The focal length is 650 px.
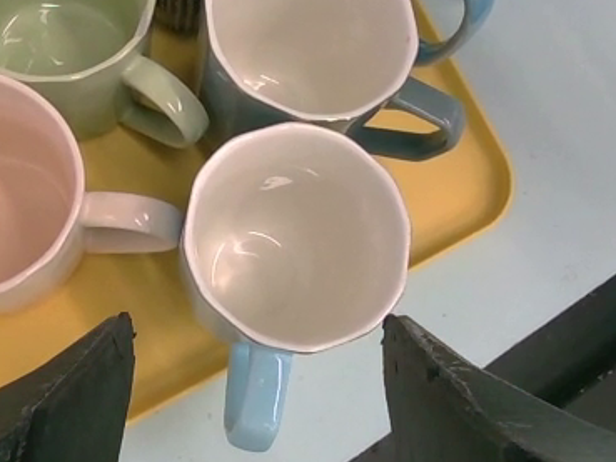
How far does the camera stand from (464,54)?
0.40m

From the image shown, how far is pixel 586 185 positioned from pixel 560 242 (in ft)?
0.14

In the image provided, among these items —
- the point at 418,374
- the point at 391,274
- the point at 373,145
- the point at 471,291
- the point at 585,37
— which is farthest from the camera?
the point at 585,37

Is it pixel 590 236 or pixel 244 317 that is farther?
pixel 590 236

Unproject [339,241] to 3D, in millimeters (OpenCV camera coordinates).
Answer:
(12, 4, 265)

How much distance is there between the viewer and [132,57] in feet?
0.85

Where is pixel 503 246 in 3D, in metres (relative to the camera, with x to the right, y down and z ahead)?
(0.111, 0.009, 0.379)

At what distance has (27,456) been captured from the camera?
0.08 metres

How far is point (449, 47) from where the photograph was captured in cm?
32.4

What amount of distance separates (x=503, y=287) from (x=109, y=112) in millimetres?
232

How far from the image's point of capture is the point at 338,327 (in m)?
0.23

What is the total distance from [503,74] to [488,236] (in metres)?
0.10

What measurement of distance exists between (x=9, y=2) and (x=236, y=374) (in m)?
0.21

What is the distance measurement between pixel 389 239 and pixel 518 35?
0.23 meters

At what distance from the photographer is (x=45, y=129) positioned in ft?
0.82

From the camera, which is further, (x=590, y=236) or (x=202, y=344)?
(x=590, y=236)

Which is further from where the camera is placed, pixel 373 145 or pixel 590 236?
pixel 590 236

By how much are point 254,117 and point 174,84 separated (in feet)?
0.14

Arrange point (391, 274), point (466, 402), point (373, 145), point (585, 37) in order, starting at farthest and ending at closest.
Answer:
1. point (585, 37)
2. point (373, 145)
3. point (391, 274)
4. point (466, 402)

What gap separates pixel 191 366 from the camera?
0.32m

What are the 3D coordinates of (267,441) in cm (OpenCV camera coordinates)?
(-1.4, 7.3, 22.5)

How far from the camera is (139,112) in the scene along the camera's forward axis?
1.006 feet

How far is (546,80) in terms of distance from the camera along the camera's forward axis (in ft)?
1.35
